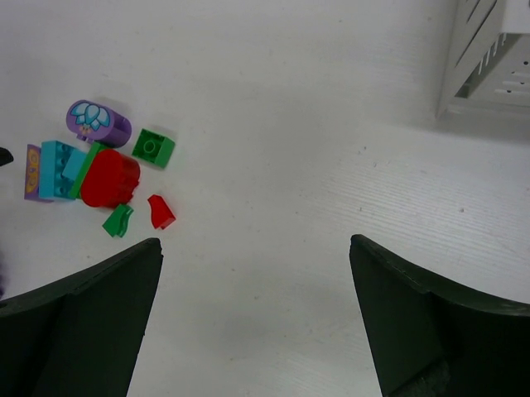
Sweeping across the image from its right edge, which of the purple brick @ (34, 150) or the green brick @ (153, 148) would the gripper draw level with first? The green brick
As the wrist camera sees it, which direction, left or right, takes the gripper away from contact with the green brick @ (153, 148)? Right
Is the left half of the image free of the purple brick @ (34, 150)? No
